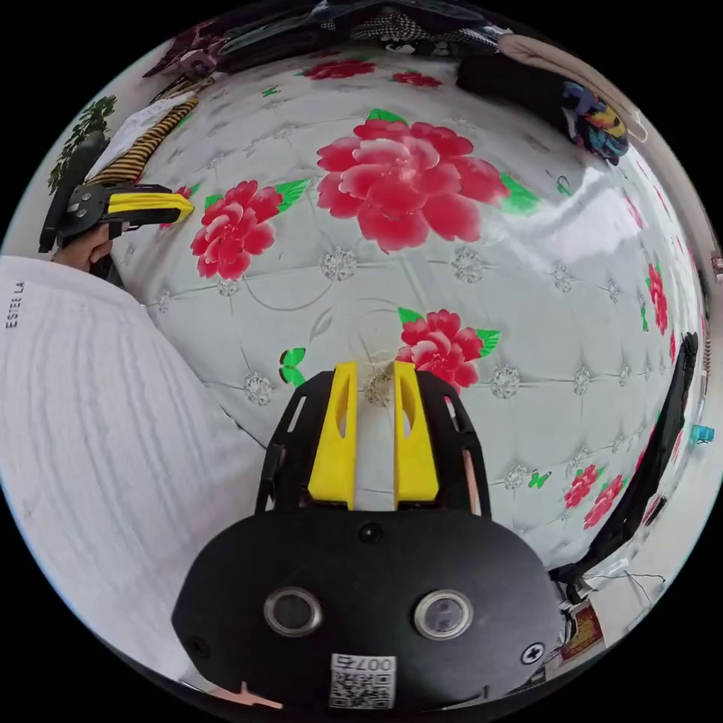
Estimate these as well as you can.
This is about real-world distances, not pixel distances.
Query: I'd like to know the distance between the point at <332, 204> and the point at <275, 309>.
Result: Approx. 12.2cm.
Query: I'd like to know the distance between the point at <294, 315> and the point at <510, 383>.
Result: Approx. 22.0cm.
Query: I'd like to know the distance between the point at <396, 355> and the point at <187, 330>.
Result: Approx. 24.1cm.
